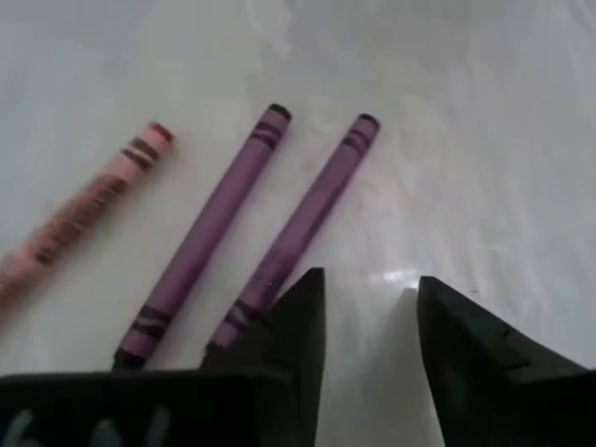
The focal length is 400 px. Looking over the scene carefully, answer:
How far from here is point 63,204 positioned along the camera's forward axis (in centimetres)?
13.0

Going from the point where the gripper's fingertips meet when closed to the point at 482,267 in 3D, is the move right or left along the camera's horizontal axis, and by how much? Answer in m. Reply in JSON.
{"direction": "right", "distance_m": 0.035}

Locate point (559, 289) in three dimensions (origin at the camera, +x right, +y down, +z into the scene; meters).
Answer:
(0.077, 0.020, 0.111)

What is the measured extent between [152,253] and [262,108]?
0.058 meters

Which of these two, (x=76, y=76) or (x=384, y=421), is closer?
(x=384, y=421)

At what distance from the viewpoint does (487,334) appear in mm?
68

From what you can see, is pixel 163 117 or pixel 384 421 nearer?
pixel 384 421

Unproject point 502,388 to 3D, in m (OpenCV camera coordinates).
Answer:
(0.032, 0.026, 0.061)

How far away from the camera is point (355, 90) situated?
5.31 inches

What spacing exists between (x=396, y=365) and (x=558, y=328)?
0.048m

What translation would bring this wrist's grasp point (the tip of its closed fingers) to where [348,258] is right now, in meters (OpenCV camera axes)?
(-0.005, -0.009, 0.011)

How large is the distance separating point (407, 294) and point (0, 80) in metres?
0.150

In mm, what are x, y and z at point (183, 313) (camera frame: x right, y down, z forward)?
(-32, 26, 118)

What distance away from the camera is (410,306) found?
0.376 feet

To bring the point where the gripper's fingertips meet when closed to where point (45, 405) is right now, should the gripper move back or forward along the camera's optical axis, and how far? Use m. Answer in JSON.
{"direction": "back", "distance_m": 0.070}

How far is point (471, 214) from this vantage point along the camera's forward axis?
4.72 inches

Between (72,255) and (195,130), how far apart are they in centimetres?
5.3

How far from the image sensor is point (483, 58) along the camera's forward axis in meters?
0.134

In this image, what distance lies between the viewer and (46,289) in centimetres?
12.2

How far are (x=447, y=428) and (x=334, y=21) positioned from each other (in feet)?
0.430

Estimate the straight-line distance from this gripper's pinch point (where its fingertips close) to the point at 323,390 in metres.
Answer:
0.029

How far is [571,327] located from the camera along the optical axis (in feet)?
0.356

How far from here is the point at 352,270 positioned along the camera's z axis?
0.118 meters

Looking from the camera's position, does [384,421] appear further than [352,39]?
No
